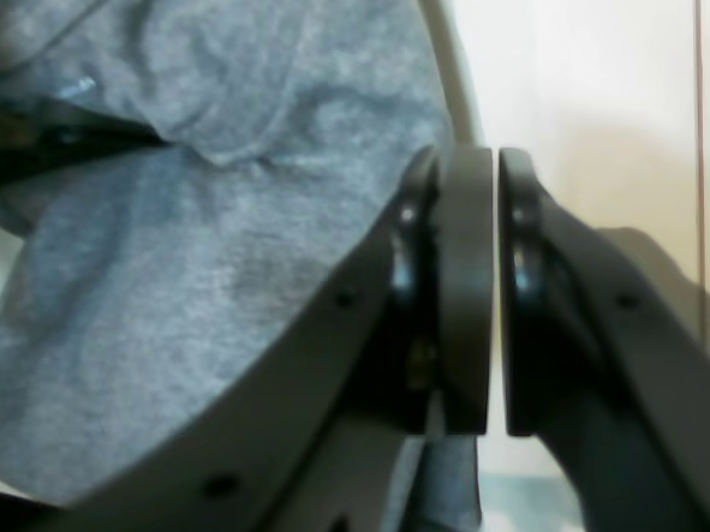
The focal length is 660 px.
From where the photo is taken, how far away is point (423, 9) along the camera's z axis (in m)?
0.209

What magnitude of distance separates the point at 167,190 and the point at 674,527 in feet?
0.807

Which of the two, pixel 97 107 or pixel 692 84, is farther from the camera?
pixel 97 107

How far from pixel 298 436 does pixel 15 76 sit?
243 mm

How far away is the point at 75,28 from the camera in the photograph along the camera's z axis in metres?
0.244

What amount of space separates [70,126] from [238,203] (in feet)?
0.243

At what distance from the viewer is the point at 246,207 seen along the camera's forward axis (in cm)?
24.9

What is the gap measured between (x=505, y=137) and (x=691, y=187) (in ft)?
0.192

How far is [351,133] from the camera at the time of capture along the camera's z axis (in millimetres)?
217

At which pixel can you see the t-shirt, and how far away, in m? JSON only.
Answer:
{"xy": [192, 215], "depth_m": 0.267}

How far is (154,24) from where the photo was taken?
0.237 metres

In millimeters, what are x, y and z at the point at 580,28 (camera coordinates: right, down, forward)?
(65, -69, 182)

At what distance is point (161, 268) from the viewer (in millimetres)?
277

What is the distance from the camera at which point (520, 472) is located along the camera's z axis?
22.2 cm

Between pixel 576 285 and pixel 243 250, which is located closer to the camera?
pixel 576 285

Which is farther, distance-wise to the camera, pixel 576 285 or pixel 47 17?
pixel 47 17

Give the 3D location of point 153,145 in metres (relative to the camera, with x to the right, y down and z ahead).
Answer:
(-0.076, -0.047, 0.275)

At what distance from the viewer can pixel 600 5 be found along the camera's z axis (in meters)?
0.178
